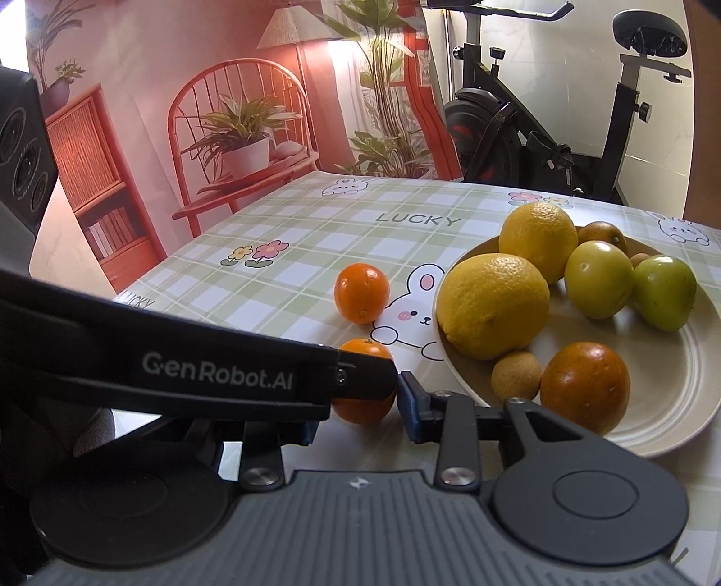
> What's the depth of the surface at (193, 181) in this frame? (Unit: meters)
0.759 m
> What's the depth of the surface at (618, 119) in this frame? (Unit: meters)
0.566 m
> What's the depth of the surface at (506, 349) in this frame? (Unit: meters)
0.148 m
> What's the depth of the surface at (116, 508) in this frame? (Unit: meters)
0.039 m
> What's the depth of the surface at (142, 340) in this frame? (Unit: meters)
0.054 m
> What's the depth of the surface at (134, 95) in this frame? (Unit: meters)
0.579 m
